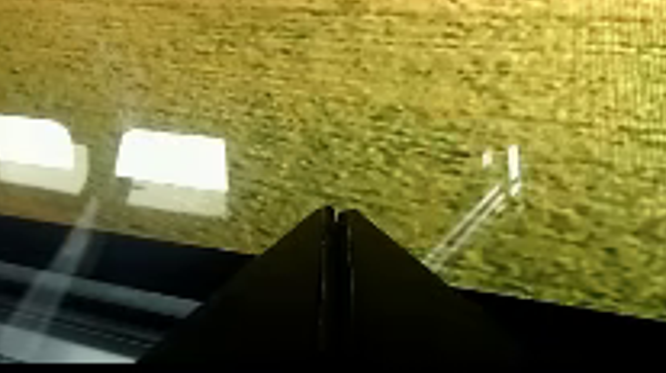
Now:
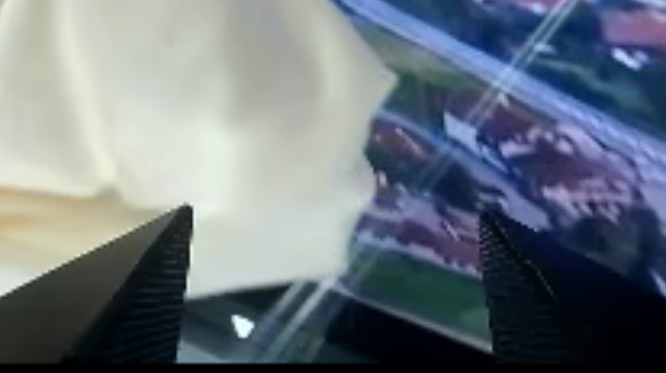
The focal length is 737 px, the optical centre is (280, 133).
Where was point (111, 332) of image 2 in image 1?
on the gripper
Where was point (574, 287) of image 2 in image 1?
on the gripper
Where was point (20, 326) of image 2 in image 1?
on the gripper
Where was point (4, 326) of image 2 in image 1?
on the gripper
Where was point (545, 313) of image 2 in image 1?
on the gripper
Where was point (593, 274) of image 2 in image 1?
on the gripper
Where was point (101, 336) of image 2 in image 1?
on the gripper
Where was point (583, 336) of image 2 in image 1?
on the gripper
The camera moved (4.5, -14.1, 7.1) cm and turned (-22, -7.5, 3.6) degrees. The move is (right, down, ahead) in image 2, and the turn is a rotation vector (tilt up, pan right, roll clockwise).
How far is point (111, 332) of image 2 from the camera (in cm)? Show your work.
Same point in image 1: it moves with the camera, so can't triangulate
Estimated depth ~ 13.2 cm
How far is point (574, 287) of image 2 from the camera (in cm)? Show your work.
Same point in image 1: it moves with the camera, so can't triangulate
Estimated depth ~ 13.4 cm
